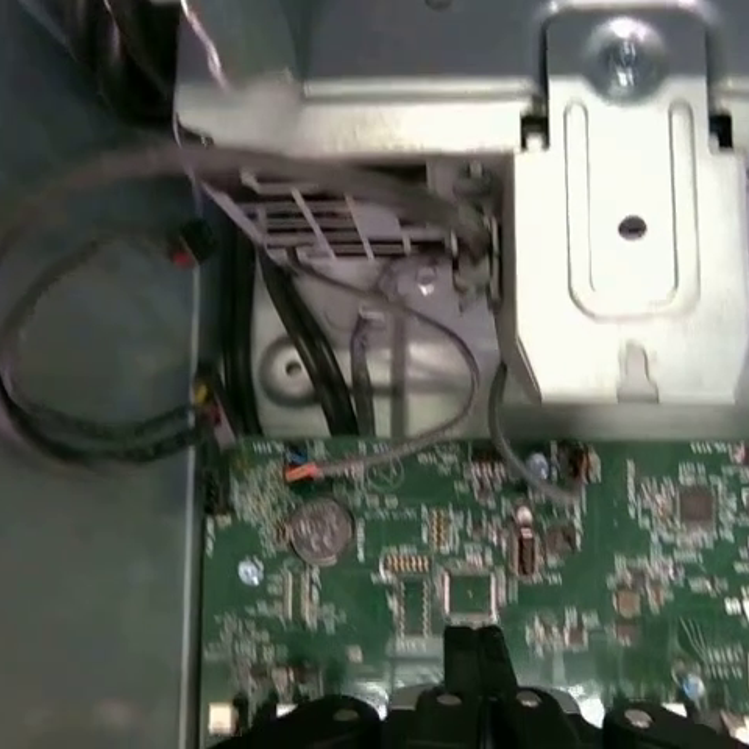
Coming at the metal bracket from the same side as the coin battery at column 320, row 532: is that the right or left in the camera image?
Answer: left
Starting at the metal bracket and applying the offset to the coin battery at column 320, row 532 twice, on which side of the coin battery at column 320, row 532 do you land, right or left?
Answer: left
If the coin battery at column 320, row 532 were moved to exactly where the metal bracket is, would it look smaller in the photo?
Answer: no
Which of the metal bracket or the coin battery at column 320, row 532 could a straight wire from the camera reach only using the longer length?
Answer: the coin battery
